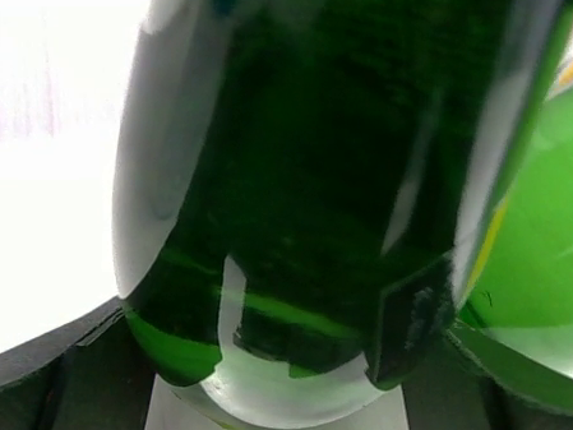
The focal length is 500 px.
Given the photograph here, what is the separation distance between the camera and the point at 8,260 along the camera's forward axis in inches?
6.40

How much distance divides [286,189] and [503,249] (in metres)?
0.081

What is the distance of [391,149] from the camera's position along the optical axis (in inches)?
2.68

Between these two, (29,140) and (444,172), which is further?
(29,140)

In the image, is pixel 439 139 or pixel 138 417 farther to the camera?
pixel 138 417

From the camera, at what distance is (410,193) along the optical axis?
0.237 ft

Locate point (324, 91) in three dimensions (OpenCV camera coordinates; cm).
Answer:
(0.5, -1.6, 6.5)

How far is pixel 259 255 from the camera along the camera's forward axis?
7.7 cm

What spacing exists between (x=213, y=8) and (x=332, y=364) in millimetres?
62

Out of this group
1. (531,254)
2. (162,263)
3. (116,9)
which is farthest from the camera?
(116,9)

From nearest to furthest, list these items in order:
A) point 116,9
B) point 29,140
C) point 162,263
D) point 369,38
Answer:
1. point 369,38
2. point 162,263
3. point 29,140
4. point 116,9

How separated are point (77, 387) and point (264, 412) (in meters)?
0.038

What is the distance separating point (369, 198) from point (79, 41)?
176 mm

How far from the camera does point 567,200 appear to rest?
0.364ft

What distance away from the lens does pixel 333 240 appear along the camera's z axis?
7.5 cm

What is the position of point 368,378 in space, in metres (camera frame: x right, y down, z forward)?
(0.016, 0.033, 0.098)

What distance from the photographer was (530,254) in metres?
0.121

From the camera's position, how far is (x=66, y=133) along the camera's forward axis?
0.185 meters

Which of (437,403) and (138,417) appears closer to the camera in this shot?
(437,403)

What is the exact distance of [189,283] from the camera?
0.085 meters

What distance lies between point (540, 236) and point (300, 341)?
0.225ft

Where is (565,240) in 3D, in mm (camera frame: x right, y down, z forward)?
(65, 6, 113)

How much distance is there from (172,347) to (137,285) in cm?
1.4
